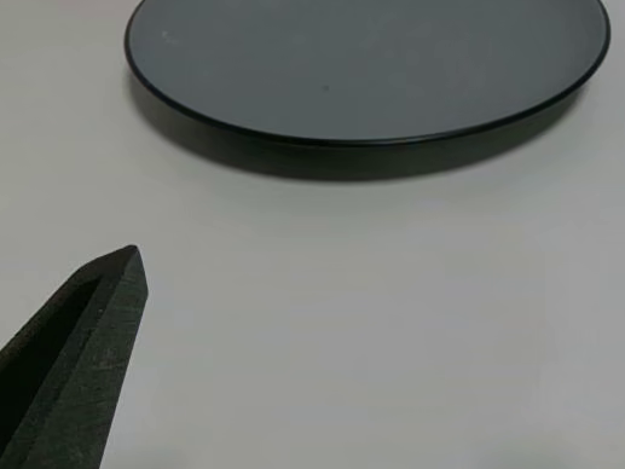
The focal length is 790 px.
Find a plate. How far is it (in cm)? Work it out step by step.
Position in the image: (364, 35)
Endpoints: (126, 37), (608, 37)
Span in pixels = 608 - 126 = 482 px
Real span: about 21.8 cm
Depth = focal length * real span / span in pixels = 790 * 21.8 / 482 = 35.7 cm
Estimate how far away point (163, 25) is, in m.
0.376
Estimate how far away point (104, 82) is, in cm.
37.9
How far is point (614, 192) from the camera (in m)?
0.309
